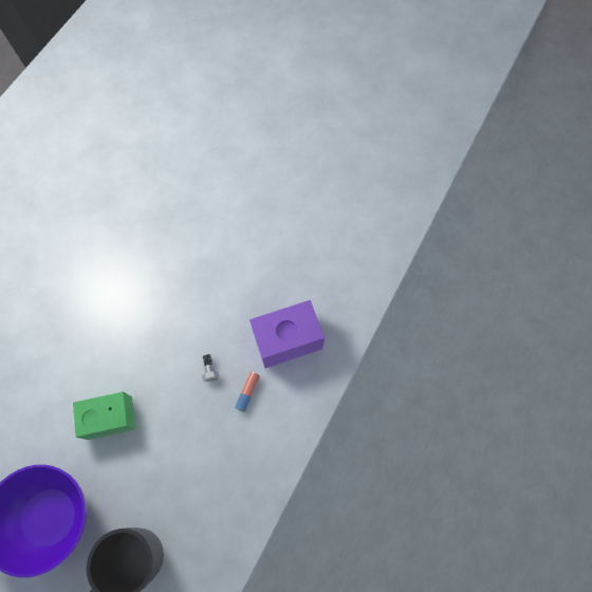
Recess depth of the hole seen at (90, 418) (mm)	3
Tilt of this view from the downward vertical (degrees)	20
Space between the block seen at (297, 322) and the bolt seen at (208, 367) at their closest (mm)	58
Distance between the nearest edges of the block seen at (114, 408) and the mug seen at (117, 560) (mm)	112
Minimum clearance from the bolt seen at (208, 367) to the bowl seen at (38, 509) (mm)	185
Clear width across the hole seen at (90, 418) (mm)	21
